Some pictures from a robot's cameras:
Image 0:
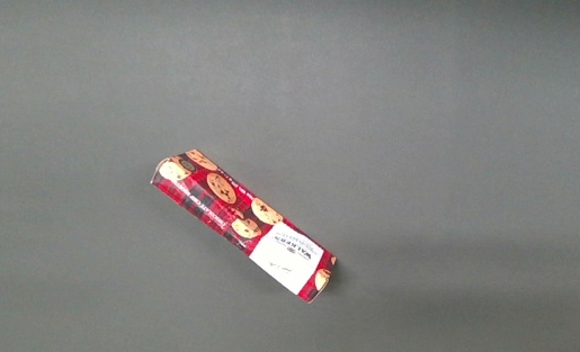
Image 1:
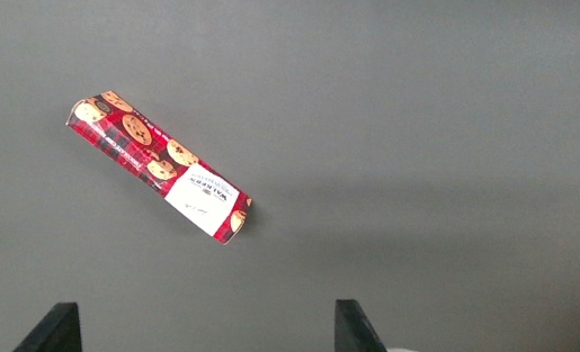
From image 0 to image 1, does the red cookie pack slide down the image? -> no
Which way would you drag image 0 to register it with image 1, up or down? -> up
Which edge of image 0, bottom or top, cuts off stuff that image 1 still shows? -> bottom
